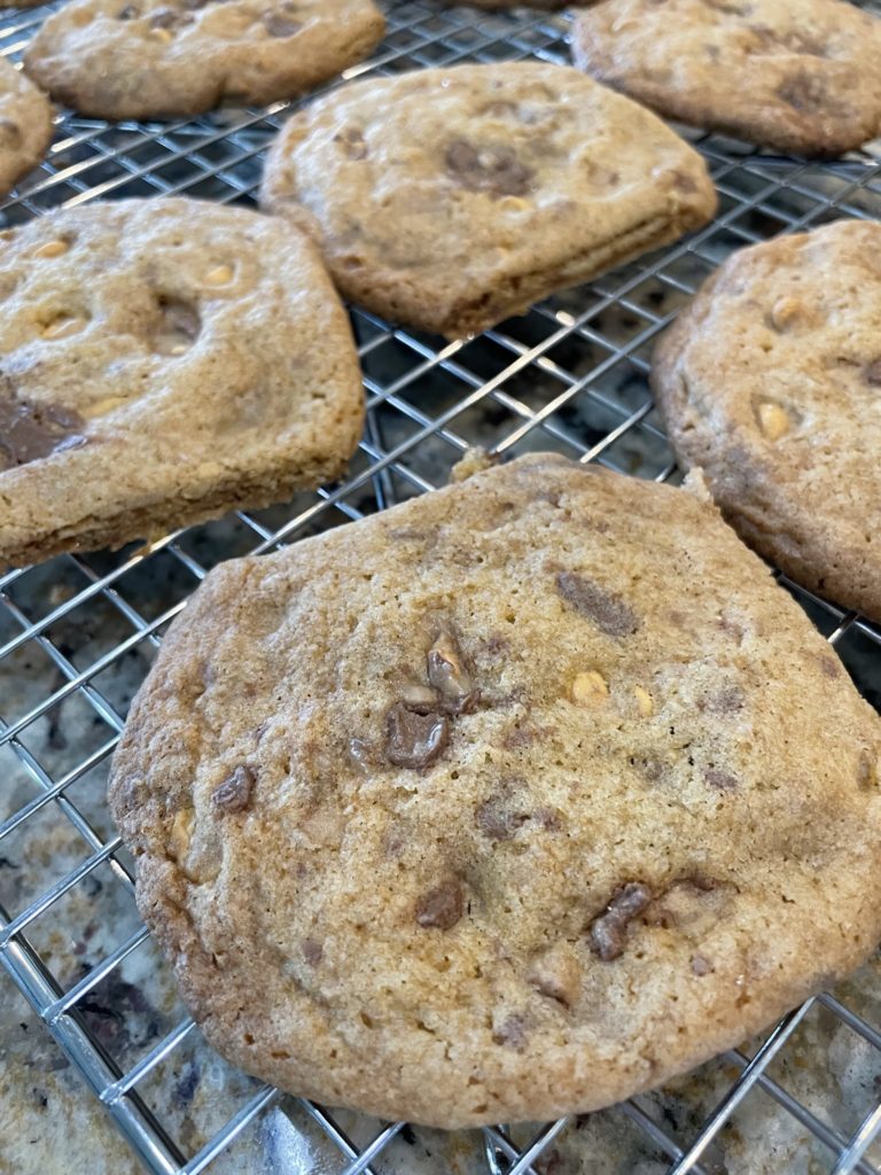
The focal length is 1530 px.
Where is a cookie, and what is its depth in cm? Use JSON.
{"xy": [480, 189], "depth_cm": 27.5}
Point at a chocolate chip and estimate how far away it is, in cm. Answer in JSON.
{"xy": [488, 169], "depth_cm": 27.8}
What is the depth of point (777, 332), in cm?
24.9
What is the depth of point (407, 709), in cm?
20.6
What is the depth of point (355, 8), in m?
0.32
